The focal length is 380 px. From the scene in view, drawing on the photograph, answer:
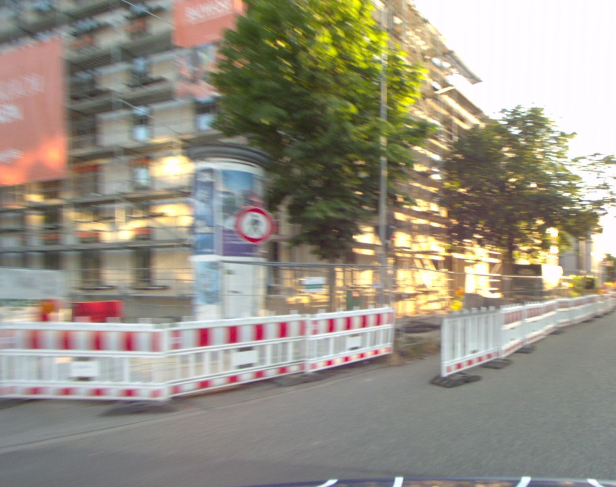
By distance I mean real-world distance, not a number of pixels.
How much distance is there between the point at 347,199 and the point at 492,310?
1077 cm

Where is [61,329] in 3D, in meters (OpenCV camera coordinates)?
(-5.56, 2.14, 10.44)

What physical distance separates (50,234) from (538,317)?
887 inches

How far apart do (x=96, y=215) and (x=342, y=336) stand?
56.0ft

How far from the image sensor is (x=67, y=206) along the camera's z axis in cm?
1940

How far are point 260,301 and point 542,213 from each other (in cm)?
1272

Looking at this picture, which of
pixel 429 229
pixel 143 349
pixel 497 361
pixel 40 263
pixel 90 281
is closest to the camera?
pixel 143 349

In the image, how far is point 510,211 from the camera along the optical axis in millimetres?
15658

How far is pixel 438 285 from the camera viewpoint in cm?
2151

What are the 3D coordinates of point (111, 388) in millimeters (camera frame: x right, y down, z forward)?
(-2439, 1915, 5476)

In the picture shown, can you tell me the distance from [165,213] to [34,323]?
866cm

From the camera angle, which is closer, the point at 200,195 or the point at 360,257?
the point at 200,195

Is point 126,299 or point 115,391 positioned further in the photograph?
point 126,299

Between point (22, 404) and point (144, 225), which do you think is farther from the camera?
point (144, 225)

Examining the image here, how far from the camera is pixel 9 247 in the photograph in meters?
23.8

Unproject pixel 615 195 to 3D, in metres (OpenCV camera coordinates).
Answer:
(13.86, -2.37, 14.51)

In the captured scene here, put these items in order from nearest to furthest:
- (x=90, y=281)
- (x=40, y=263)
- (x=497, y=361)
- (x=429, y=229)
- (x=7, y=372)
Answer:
1. (x=497, y=361)
2. (x=7, y=372)
3. (x=429, y=229)
4. (x=90, y=281)
5. (x=40, y=263)

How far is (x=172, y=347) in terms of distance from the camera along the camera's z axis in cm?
529

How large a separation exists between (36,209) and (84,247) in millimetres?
4266

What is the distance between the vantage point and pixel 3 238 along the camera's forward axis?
78.1 feet

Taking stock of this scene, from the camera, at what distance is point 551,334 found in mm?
10372

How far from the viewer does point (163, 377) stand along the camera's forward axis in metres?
6.15

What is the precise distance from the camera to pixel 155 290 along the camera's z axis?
17.9 meters
